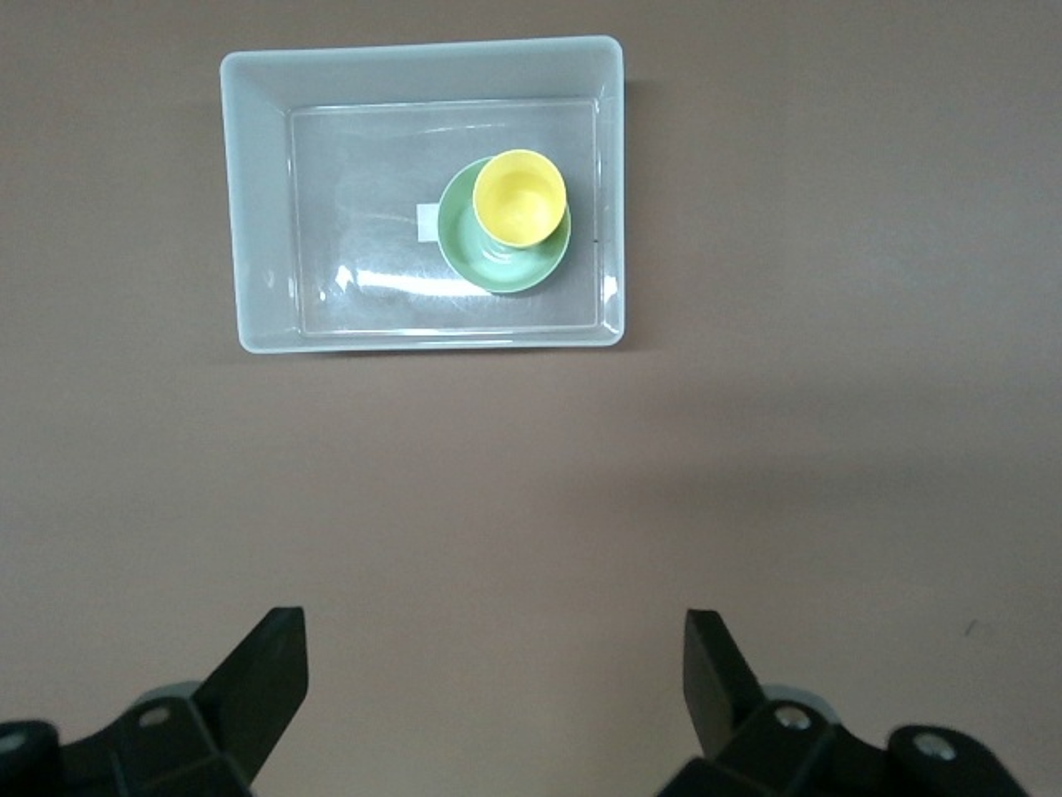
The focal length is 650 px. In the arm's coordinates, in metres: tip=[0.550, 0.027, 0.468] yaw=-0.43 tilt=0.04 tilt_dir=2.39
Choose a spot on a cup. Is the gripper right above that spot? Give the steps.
Cup: pixel (520, 196)
Going straight down, the gripper lands at: (546, 433)
Error right in the image ~ -0.016 m
Error up in the image ~ 0.208 m
Image right, in the arm's axes = (cos(yaw), sin(yaw)) = (cos(-0.43), sin(-0.43)) = (0.909, -0.417)
Image up, in the arm's axes = (-sin(yaw), cos(yaw)) = (0.417, 0.909)
Move = error right * image right + error up * image up = -0.016 * (0.909, -0.417) + 0.208 * (0.417, 0.909) = (0.072, 0.196) m
Goal = tip + move = (0.550, 0.027) + (0.072, 0.196) = (0.622, 0.223) m
Length of the move = sqrt(0.072**2 + 0.196**2) = 0.209 m
Lined up (within 0.02 m)? 0.209 >= 0.02, so no
